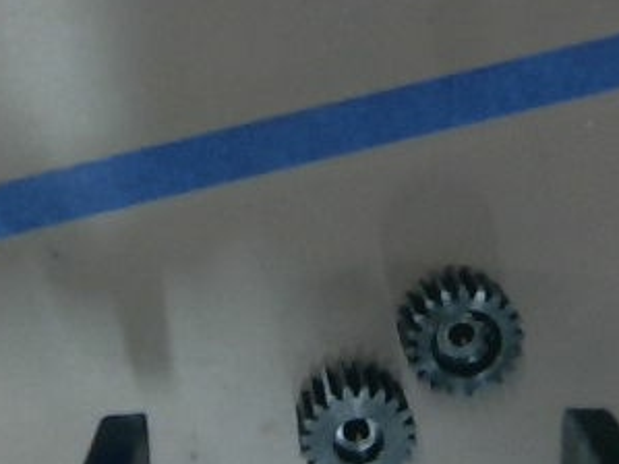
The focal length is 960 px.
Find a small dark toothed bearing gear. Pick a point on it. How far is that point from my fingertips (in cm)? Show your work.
Where the fingertips would meet: pixel (353, 456), depth: about 16.0 cm
Small dark toothed bearing gear: pixel (460, 326), depth: about 17.8 cm
Forward = object depth - fingertip depth = 17.8 - 16.0 = 1.8 cm
Right of the fingertips: about 2.1 cm
Down from the fingertips: about -1.8 cm
Distance = sqrt(forward^2 + right^2 + down^2) = sqrt(1.8^2 + 2.1^2 + (-1.8)^2) = 3.3 cm
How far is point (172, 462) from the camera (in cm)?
18.6
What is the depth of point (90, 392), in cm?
18.2
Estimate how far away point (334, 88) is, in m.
0.173
